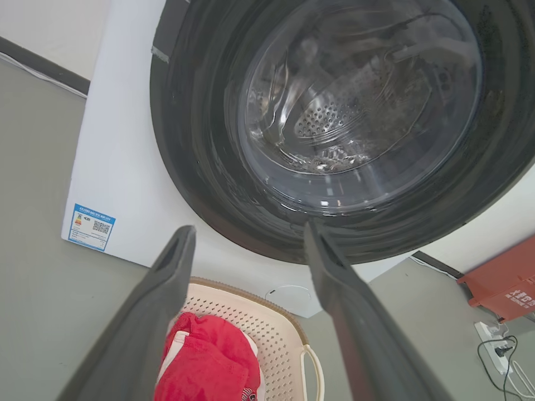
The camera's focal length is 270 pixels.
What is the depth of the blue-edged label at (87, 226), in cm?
50.6
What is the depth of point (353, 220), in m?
0.468
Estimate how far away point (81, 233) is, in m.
0.543
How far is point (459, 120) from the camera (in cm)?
34.2
